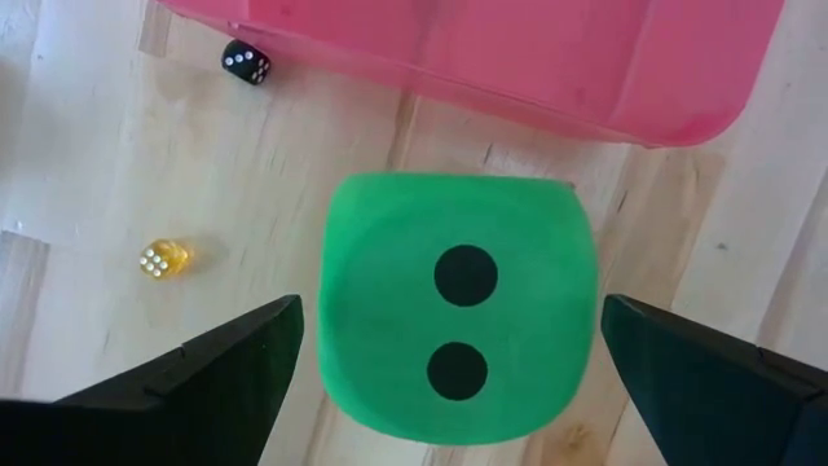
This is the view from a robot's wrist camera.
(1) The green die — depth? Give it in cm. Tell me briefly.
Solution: Its depth is about 10.6 cm.
